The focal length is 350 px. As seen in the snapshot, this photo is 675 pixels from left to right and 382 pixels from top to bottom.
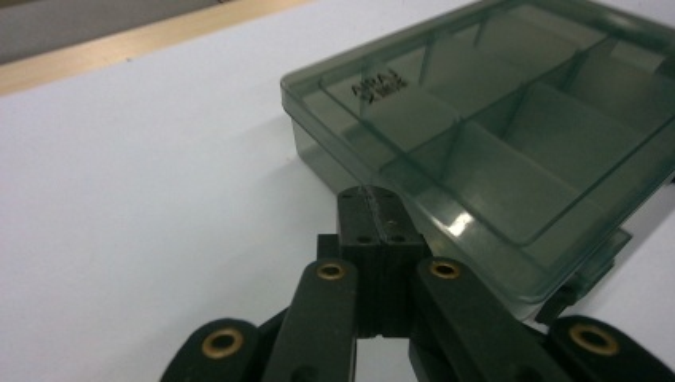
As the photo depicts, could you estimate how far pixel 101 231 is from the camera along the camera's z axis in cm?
15.9

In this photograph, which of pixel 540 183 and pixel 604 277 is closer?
pixel 540 183

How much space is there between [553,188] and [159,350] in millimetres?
154

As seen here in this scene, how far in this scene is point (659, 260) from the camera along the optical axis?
15.1 centimetres

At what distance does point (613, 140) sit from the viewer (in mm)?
141

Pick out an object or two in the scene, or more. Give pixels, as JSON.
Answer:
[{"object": "box", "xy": [495, 134]}]

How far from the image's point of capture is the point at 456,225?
0.11 metres

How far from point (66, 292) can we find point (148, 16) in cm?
210.2

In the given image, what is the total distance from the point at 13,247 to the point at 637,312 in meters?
0.27

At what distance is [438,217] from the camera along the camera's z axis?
106 millimetres

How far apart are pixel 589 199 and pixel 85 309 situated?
19.2 centimetres

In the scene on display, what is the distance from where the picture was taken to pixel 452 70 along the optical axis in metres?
0.19

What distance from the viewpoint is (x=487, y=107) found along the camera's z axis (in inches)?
6.11

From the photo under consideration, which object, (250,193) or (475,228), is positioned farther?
(250,193)

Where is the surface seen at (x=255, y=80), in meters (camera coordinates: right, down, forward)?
(-0.057, -0.077, 0.238)

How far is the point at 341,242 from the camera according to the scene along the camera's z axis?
78 millimetres

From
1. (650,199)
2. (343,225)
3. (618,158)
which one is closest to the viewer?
(343,225)

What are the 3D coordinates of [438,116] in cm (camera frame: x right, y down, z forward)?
(4.3, -3.2, 14.7)
